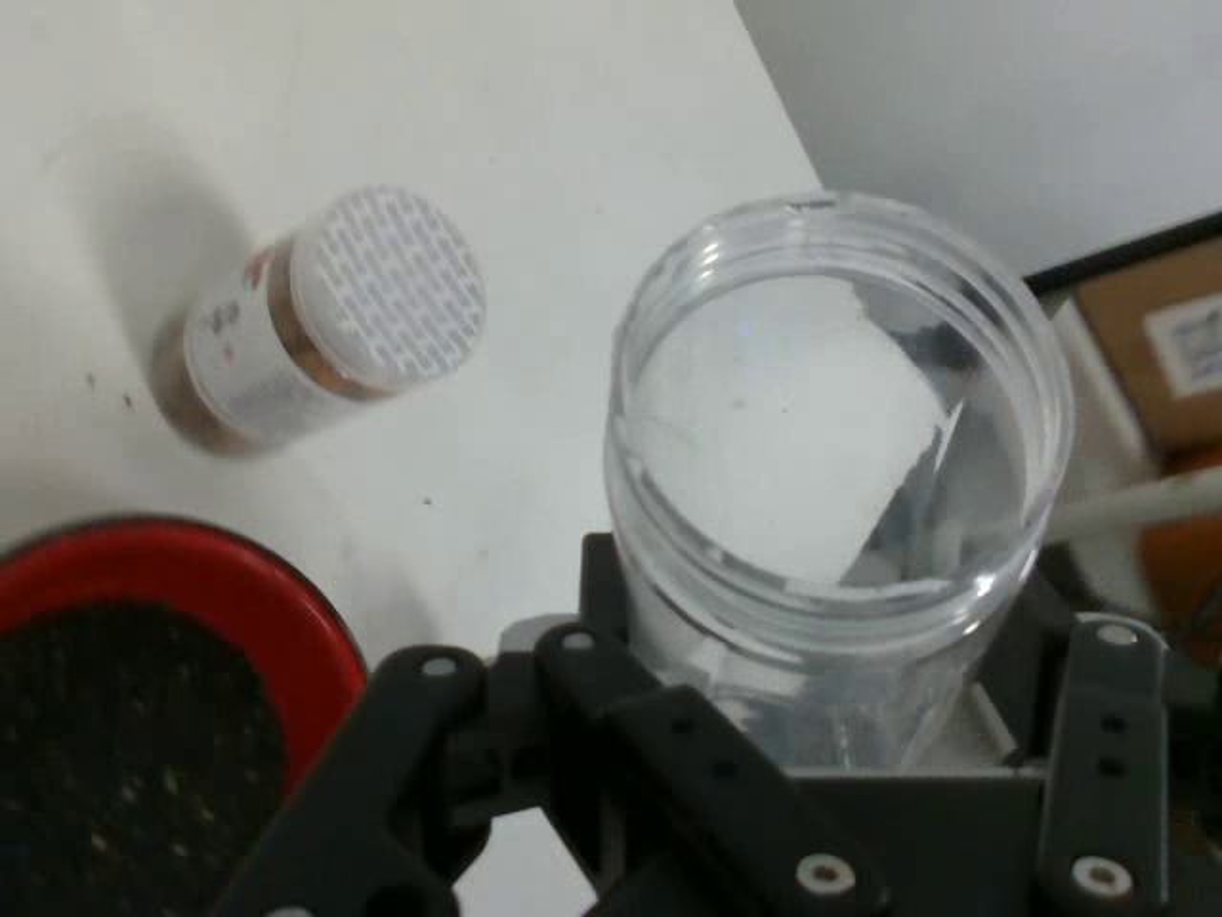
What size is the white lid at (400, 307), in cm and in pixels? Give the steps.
Real span ≈ 6.1 cm
Opposite edges: (330, 207), (445, 371)
Span in the image = √((445 − 330)² + (371 − 207)²) = 200 px
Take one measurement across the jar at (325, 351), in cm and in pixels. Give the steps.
Real span ≈ 5.8 cm
Opposite edges: (278, 243), (351, 411)
Span in the image = √((351 − 278)² + (411 − 243)²) = 183 px
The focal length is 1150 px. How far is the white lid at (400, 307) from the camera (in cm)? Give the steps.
Distance = focal length × real span ÷ span in the image = 1150 × 6.1 ÷ 200 = 35.1 cm
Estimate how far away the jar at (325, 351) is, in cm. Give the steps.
Distance = focal length × real span ÷ span in the image = 1150 × 5.8 ÷ 183 = 36.4 cm
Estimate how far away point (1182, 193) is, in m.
0.977
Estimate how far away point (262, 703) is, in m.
0.402
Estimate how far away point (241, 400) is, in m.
0.392
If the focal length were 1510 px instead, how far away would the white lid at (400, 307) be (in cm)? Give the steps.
Distance = focal length × real span ÷ span in the image = 1510 × 6.1 ÷ 200 = 46.1 cm
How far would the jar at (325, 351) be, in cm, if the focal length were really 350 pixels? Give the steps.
Distance = focal length × real span ÷ span in the image = 350 × 5.8 ÷ 183 = 11.1 cm
